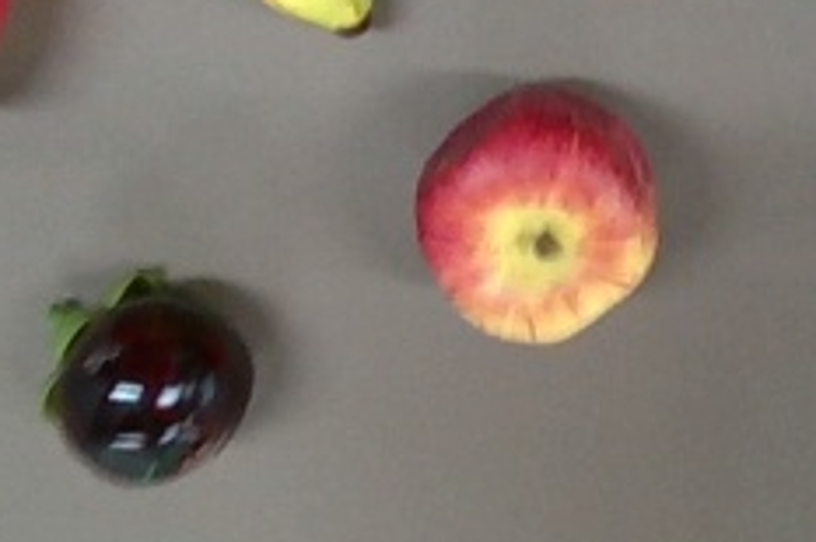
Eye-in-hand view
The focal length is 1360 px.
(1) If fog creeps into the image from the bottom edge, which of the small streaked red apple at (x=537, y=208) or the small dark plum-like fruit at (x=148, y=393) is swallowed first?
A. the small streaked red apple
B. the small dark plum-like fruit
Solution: B
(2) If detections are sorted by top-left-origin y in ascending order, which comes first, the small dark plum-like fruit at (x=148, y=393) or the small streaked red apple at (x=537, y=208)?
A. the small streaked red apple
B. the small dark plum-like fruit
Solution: A
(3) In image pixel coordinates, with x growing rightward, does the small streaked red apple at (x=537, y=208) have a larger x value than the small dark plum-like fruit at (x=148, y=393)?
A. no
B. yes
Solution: B
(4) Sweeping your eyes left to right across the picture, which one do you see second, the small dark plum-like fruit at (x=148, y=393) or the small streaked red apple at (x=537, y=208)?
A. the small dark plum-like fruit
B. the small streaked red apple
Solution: B
